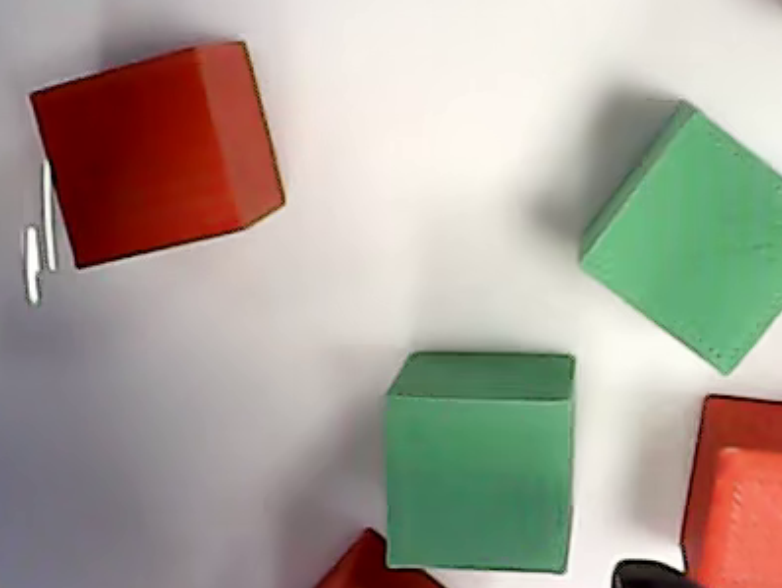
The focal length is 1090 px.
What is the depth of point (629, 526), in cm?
14.3
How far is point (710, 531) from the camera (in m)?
0.123
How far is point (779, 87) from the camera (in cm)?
13.0
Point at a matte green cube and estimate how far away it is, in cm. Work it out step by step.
Position in the image: (706, 240)
Edges: (647, 316), (765, 164)
Size in pixels = √((765 - 647)² + (316 - 164)²) = 192 px
Actual size ≈ 2.2 cm
Depth = focal length × actual size / size in pixels = 1090 × 2.2 / 192 = 12.5 cm
